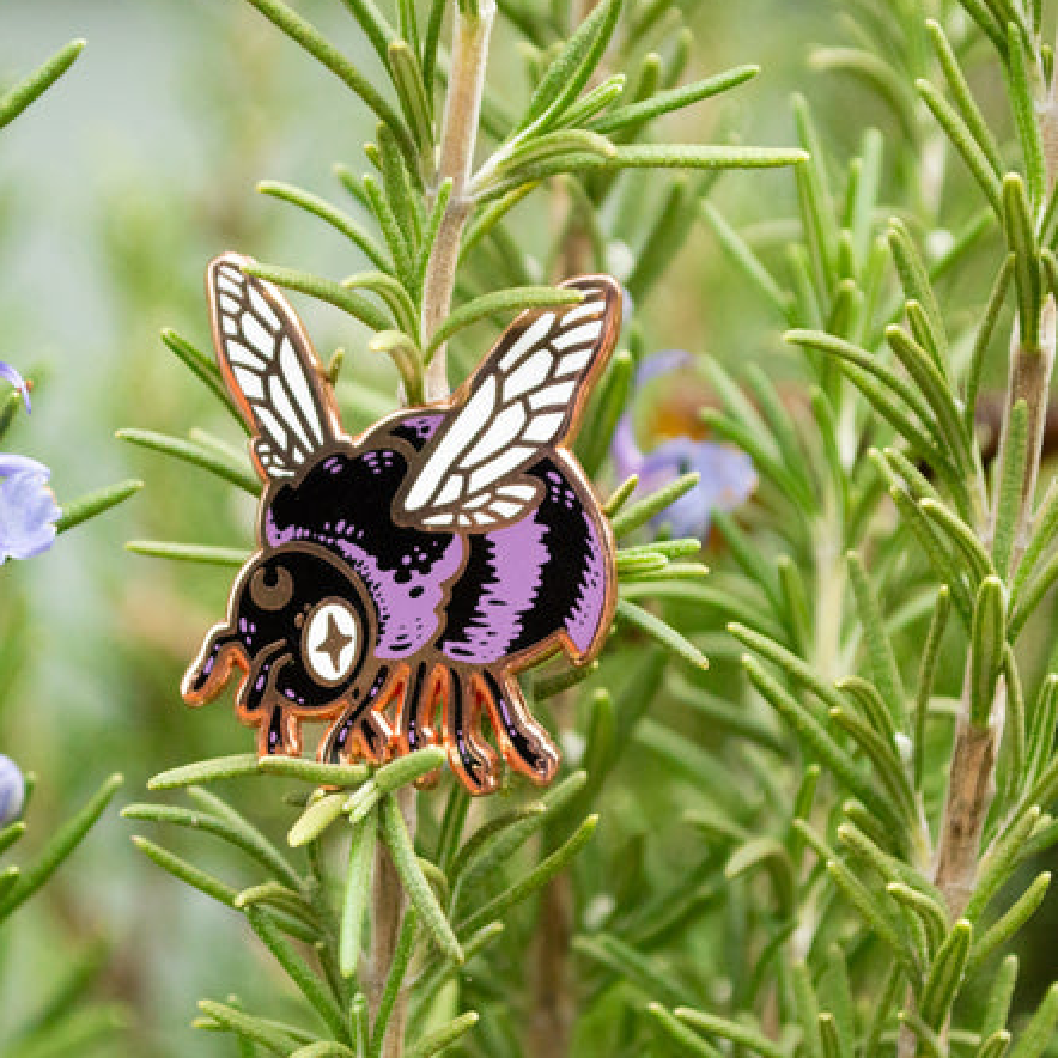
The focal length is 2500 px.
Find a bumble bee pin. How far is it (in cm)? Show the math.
Location: (412, 542)
Edge pixels: (379, 762), (527, 312)
Size in pixels = √((527 − 379)² + (762 − 312)²) = 474 px
True size ≈ 3.7 cm
Distance from the camera = focal length × true size / size in pixels = 2500 × 3.7 / 474 = 19.5 cm
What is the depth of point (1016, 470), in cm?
19.0
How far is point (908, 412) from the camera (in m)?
0.20
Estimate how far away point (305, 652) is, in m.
0.20
